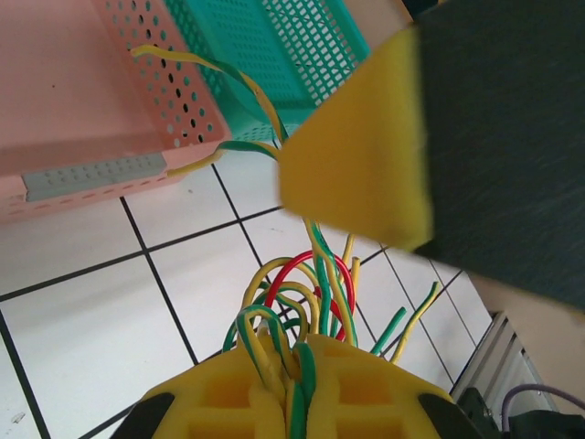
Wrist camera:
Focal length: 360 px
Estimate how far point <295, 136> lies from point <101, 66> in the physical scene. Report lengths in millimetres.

About 332mm, straight-line.

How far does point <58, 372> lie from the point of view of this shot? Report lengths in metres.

Somewhere near 0.227m.

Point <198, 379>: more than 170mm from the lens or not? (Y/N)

N

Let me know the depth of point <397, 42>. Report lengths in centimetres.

5.2cm or so.

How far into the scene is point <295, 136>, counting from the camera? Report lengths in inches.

Roughly 2.9in from the viewpoint.

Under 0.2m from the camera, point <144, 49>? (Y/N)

N

